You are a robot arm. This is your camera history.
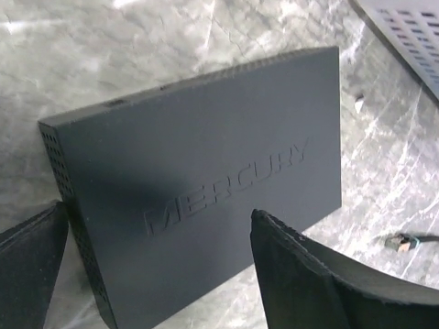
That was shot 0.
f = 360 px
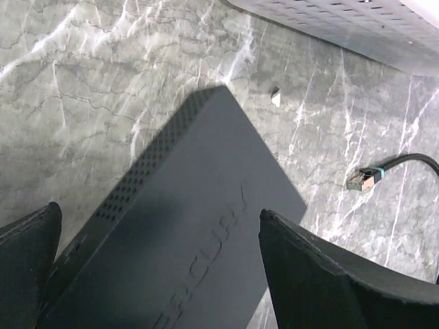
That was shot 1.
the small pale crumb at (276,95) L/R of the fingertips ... right
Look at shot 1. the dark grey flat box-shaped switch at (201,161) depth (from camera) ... 173 millimetres
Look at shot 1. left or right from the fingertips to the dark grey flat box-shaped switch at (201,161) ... right
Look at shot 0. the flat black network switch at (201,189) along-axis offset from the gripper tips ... 15 millimetres
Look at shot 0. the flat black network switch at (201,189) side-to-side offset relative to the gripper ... right 19 millimetres
